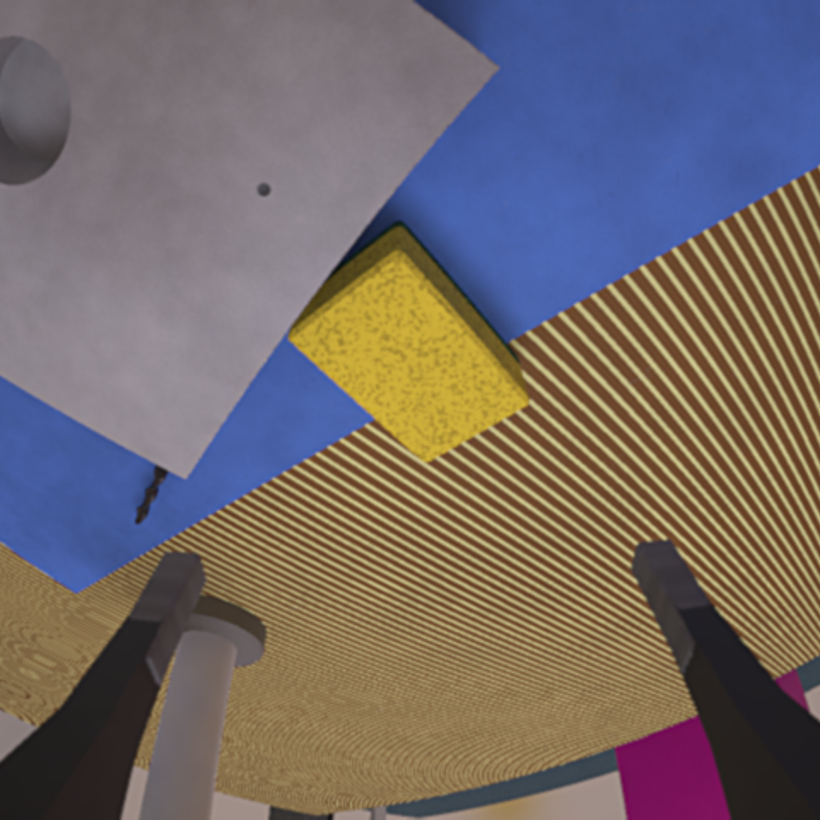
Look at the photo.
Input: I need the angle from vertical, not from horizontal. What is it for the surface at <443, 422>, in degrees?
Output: 90
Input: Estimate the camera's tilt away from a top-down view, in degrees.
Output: 39
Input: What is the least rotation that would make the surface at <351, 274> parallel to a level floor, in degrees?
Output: 89
